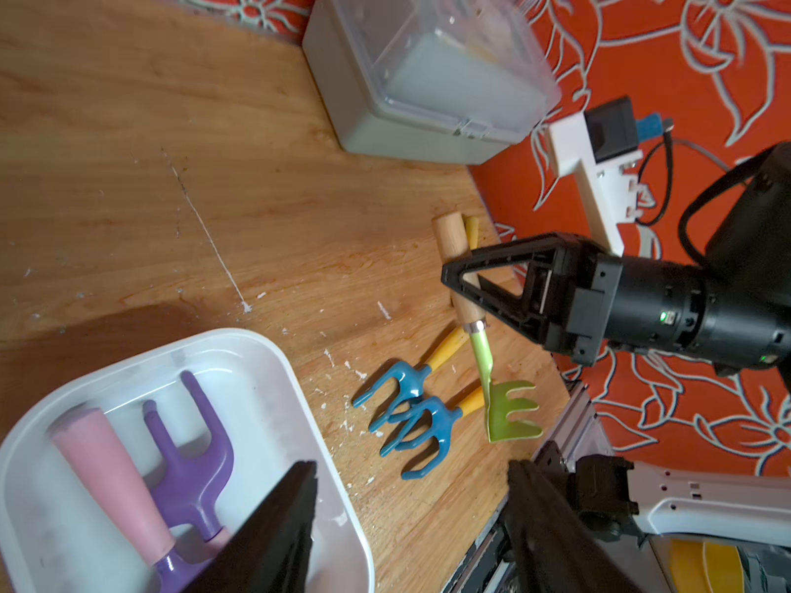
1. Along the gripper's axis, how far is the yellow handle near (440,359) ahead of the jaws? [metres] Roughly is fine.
About 0.31 metres
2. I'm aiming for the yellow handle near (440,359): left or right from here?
Right
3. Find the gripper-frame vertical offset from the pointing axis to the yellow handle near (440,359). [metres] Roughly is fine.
Down: 0.21 metres
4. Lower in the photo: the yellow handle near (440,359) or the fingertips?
The fingertips
